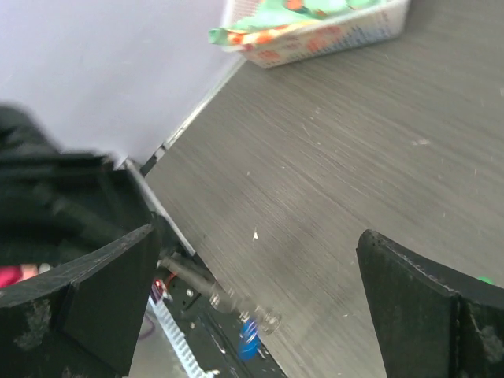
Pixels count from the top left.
so is the blue-tagged key left of the tool tip or what
Reply YES or NO.
YES.
The blue-tagged key is how far from the camera (cm)? Roughly is fine.
Roughly 50 centimeters.
